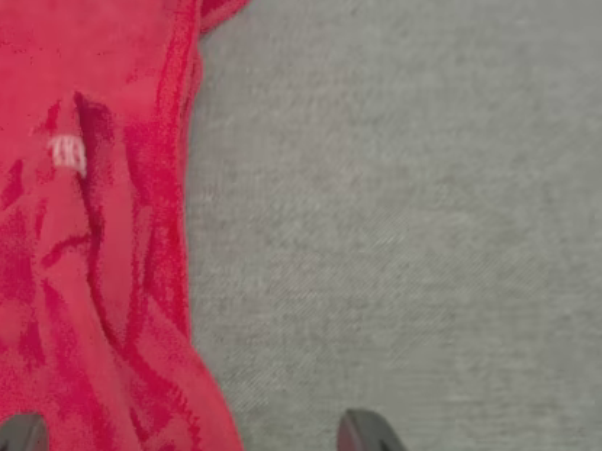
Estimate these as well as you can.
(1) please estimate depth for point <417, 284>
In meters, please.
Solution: around 0.190 m
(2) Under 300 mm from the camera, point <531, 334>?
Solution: yes
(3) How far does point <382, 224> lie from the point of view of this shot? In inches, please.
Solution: around 7.9 in
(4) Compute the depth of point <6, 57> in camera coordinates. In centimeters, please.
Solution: around 21.6 cm
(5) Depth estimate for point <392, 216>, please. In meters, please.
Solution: around 0.202 m
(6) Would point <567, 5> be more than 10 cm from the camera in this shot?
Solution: yes
